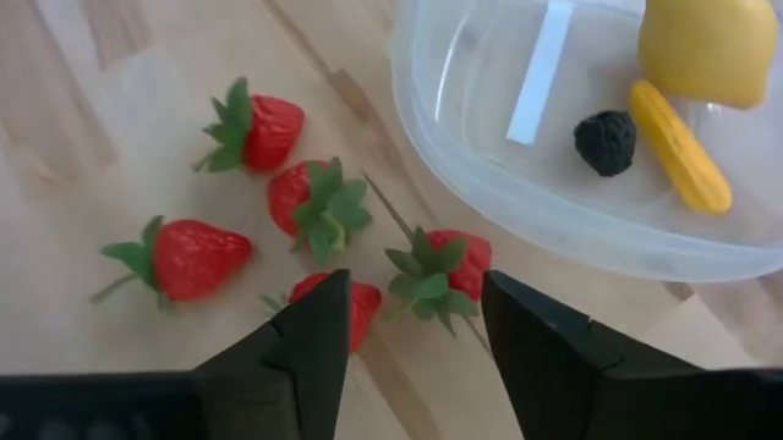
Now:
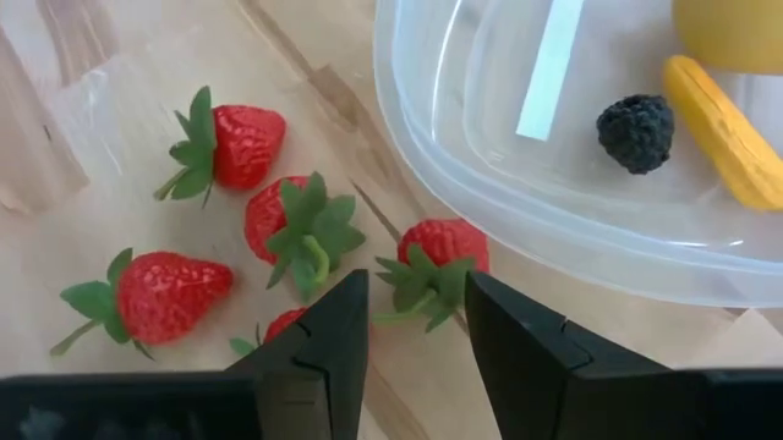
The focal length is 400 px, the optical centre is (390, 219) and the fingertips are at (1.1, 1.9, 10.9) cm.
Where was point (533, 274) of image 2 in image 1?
[513, 247]
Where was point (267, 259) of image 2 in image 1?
[287, 230]
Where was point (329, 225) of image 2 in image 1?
[344, 204]
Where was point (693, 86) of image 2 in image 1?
[653, 106]
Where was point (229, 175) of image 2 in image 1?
[257, 155]
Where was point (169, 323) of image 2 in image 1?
[198, 281]
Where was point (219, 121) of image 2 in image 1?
[253, 108]
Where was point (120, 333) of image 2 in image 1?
[155, 286]
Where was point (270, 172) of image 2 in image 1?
[290, 156]
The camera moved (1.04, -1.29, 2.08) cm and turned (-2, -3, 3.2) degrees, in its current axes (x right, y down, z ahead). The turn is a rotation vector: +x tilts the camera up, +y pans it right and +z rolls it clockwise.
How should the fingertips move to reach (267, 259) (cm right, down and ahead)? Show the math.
In image 1: (287, 230)
Lens distortion: small
Without the rotation = (287, 230) rotated by (2, 3, -3.2) degrees = (309, 221)
Parallax in x = 309 - 267 = 42 px
Pixels from centre = 309 - 390 = -81 px
Depth = (focal length * move right - pixels from centre * move ahead) / parallax = (400 * 1.04 - (-81) * 2.08) / 42 = (416 - (-168.48)) / 42 = 584.48 / 42 = 13.9 cm
Right of the camera = (x - centre x) * depth / focal length = (267 - 390) * 13.9 / 400 = -4.3 cm
Down from the camera = (y - centre y) * depth / focal length = (259 - 219) * 13.9 / 400 = 1.4 cm
From the fingertips = (right, down, depth) - fingertips = (-4.3, 1.4, 13.9) - (1.1, 1.9, 10.9) = (-5.4, -0.5, 3.0) cm
Would the fingertips close on that exact spot? no
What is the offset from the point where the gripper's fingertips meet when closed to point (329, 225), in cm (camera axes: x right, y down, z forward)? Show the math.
In image 1: (344, 204)
Lens distortion: small
Without the rotation = (344, 204) rotated by (2, 3, -3.2) degrees = (364, 192)
Parallax in x = 364 - 329 = 35 px
Pixels from centre = 364 - 390 = -26 px
Depth = (focal length * move right - pixels from centre * move ahead) / parallax = (400 * 1.04 - (-26) * 2.08) / 35 = (416 - (-54.08)) / 35 = 470.08 / 35 = 13.4 cm
Right of the camera = (x - centre x) * depth / focal length = (329 - 390) * 13.4 / 400 = -2.0 cm
Down from the camera = (y - centre y) * depth / focal length = (225 - 219) * 13.4 / 400 = 0.2 cm
From the fingertips = (right, down, depth) - fingertips = (-2.0, 0.2, 13.4) - (1.1, 1.9, 10.9) = (-3.1, -1.7, 2.5) cm
Would the fingertips close on that exact spot? no
